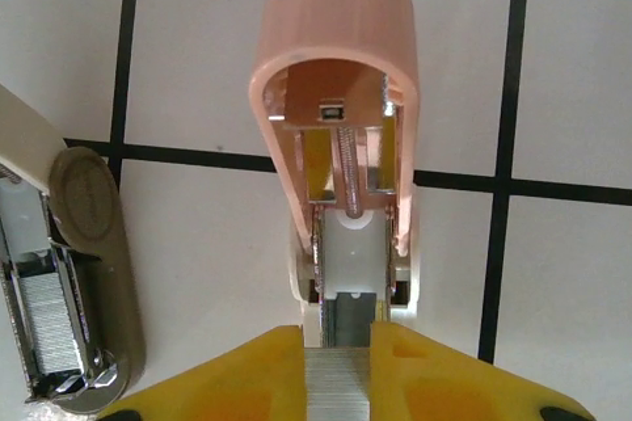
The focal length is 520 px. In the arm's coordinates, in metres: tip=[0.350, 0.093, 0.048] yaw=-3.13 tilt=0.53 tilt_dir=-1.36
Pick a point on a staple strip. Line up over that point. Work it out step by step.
Staple strip: at (338, 405)
Where the gripper would land: (338, 349)
Offset right in the image ≈ 0.000 m
Offset up in the image ≈ -0.010 m
Image right, in the arm's axes = (cos(yaw), sin(yaw)) = (cos(-3.13), sin(-3.13)) = (-1.000, -0.012)
Image up, in the arm's axes = (-sin(yaw), cos(yaw)) = (0.012, -1.000)
Move = offset right × image right + offset up × image up = 0.000 × (-1.000, -0.012) + (-0.010) × (0.012, -1.000) = (0.000, 0.010) m
Goal = tip + move = (0.350, 0.093) + (0.000, 0.010) = (0.350, 0.103) m
Length of the move = √(0.000² + 0.010²) = 0.010 m
Lined up before the move (within 0.02 m)? 0.010 < 0.02, so yes
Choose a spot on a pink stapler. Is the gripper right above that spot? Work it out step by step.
Pink stapler: at (336, 93)
Where the gripper would land: (338, 349)
Offset right in the image ≈ 0.003 m
Offset up in the image ≈ 0.042 m
Image right, in the arm's axes = (cos(yaw), sin(yaw)) = (cos(-3.13), sin(-3.13)) = (-1.000, -0.012)
Image up, in the arm's axes = (-sin(yaw), cos(yaw)) = (0.012, -1.000)
Move = offset right × image right + offset up × image up = 0.003 × (-1.000, -0.012) + 0.042 × (0.012, -1.000) = (-0.002, -0.042) m
Goal = tip + move = (0.350, 0.093) + (-0.002, -0.042) = (0.348, 0.051) m
Length of the move = √((-0.002)² + (-0.042)²) = 0.042 m
Lined up (within 0.02 m)? 0.042 ≥ 0.02, so no
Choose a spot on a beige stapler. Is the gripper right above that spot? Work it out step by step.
Beige stapler: at (50, 277)
Where the gripper would land: (338, 349)
Offset right in the image ≈ -0.068 m
Offset up in the image ≈ 0.011 m
Image right, in the arm's axes = (cos(yaw), sin(yaw)) = (cos(-3.13), sin(-3.13)) = (-1.000, -0.012)
Image up, in the arm's axes = (-sin(yaw), cos(yaw)) = (0.012, -1.000)
Move = offset right × image right + offset up × image up = -0.068 × (-1.000, -0.012) + 0.011 × (0.012, -1.000) = (0.068, -0.010) m
Goal = tip + move = (0.350, 0.093) + (0.068, -0.010) = (0.418, 0.083) m
Length of the move = √(0.068² + (-0.010)²) = 0.069 m
Lined up (within 0.02 m)? 0.069 ≥ 0.02, so no
